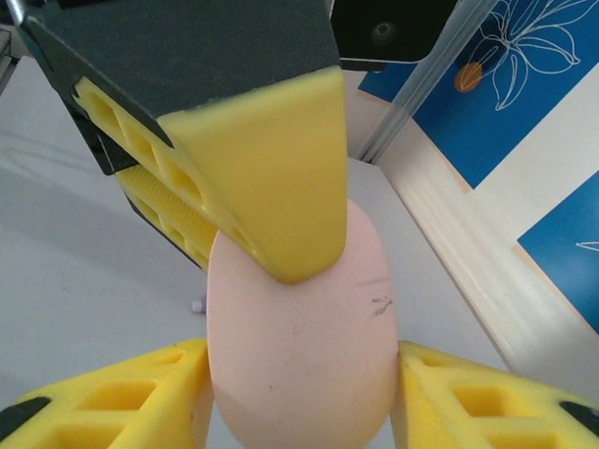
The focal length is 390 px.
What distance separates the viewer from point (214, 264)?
8.1cm

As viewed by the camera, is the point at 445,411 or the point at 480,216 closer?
the point at 445,411

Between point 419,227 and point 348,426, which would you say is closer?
point 348,426

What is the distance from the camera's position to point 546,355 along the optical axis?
0.559 metres

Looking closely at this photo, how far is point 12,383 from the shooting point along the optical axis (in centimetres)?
27.6

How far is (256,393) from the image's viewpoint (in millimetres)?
78

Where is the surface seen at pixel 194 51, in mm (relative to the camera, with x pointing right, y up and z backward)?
(-17, 29, -63)

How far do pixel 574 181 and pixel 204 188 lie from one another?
659 mm

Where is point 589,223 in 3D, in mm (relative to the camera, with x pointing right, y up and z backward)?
(410, 2, -542)

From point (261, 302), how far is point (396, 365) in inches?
1.30

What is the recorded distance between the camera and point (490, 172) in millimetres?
684

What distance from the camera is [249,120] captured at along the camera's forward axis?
62mm

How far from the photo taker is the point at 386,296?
3.30 inches

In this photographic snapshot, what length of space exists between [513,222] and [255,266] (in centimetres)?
66.2

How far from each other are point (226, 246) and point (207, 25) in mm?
42

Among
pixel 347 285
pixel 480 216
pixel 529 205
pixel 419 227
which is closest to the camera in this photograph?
pixel 347 285

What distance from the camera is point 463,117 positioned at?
0.754 meters

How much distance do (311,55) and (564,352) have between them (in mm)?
636

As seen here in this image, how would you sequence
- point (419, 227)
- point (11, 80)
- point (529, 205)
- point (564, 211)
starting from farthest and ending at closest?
point (419, 227), point (529, 205), point (564, 211), point (11, 80)

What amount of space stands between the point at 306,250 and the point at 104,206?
0.421 meters

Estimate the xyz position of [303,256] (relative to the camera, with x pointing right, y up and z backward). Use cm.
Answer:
(0.1, -0.6, -7.4)

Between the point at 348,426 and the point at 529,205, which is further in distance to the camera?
the point at 529,205

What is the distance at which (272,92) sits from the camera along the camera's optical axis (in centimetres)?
6.3
